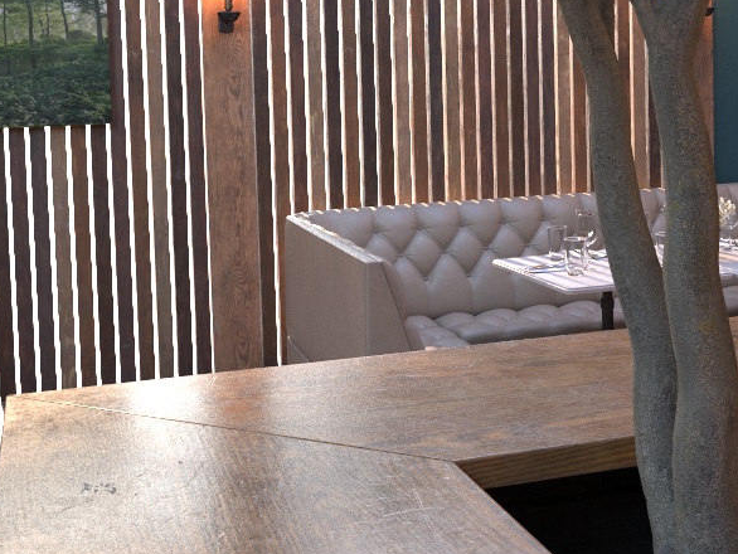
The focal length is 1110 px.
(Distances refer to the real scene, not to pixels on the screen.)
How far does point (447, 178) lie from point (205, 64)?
1459mm

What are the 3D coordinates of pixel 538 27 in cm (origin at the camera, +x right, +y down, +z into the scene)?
(95, -140, 614)

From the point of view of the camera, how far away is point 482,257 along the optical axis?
19.5ft

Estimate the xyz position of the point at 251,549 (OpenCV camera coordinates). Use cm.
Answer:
(-14, 32, 139)

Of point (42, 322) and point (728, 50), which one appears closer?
point (42, 322)

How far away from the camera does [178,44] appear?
557 cm

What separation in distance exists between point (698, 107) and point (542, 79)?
5.02m

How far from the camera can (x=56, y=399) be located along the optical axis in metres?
2.04

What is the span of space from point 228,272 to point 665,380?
450 centimetres

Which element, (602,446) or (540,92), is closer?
(602,446)

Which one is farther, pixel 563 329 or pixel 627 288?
pixel 563 329

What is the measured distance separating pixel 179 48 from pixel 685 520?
15.1 ft

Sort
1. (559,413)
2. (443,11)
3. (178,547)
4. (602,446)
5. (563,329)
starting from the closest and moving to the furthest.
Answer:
(178,547) → (602,446) → (559,413) → (563,329) → (443,11)

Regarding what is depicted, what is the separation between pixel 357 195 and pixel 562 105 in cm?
130

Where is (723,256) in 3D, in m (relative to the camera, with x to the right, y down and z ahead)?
(1.64, -0.10, 5.14)

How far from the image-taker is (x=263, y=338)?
5.96m

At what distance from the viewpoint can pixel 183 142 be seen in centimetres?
567

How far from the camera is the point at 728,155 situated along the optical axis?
662 cm

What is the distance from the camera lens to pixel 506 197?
20.4 feet

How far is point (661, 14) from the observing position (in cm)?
123

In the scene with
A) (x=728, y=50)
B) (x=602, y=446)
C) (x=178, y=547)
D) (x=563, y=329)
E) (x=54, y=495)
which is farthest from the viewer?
(x=728, y=50)

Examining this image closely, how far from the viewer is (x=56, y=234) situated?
558 centimetres

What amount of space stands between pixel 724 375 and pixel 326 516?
530 millimetres
